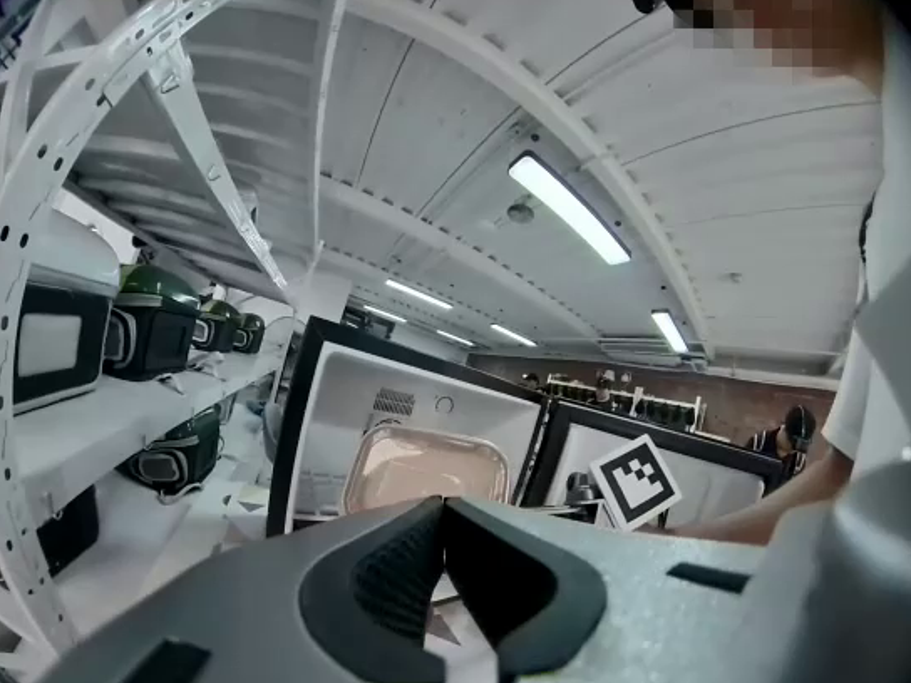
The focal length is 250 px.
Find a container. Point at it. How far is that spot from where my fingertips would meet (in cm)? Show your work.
Where the fingertips would meet: at (453, 491), depth ≈ 11.0 cm
Container: at (429, 471), depth ≈ 25.5 cm
Forward = object depth − fingertip depth = 25.5 − 11.0 = 14.5 cm
Right of the fingertips ≈ -1.5 cm
Down from the fingertips ≈ 4.8 cm
Straight-line distance = √(forward² + right² + down²) = √(14.5² + (-1.5)² + 4.8²) = 15.3 cm
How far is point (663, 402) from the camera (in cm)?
307.2
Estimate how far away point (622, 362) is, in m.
3.978
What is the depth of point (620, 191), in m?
1.176
